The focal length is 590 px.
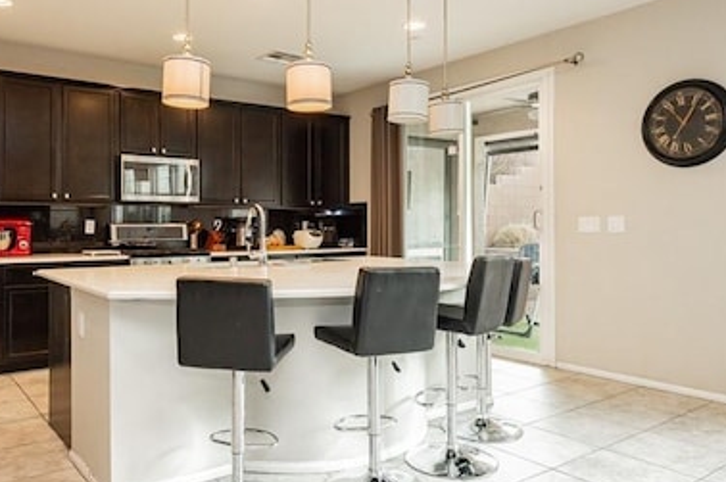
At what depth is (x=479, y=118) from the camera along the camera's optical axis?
256 inches

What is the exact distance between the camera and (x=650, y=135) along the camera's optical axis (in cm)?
459

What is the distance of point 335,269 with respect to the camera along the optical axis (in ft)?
10.6

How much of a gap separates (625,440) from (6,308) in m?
4.38

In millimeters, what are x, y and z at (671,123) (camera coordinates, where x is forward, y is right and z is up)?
(4503, 2118, 814)

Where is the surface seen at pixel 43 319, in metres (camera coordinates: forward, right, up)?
(4.50, -2.63, -0.65)

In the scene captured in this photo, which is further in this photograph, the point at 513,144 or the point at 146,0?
the point at 513,144

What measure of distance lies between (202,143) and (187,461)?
12.9ft

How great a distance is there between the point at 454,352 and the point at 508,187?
447cm

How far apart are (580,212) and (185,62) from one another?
136 inches

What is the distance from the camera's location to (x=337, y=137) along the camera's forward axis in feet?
23.0

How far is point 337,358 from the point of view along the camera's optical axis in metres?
2.84

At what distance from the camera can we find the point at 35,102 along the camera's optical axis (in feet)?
15.5

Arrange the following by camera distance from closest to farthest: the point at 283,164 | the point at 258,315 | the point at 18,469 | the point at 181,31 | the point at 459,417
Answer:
the point at 258,315, the point at 18,469, the point at 459,417, the point at 181,31, the point at 283,164

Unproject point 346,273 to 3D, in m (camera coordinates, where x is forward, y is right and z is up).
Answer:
(2.95, -0.09, -0.17)

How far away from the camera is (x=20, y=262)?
436cm

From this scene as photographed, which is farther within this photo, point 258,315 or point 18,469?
point 18,469

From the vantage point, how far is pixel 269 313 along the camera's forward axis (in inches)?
83.2

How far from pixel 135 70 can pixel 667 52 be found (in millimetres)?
4535

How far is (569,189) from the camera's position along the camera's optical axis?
5.06 m

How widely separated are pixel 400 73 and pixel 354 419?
4.42 metres

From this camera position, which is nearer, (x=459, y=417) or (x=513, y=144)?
(x=459, y=417)

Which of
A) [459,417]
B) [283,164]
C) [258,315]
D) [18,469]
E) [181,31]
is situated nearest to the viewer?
[258,315]
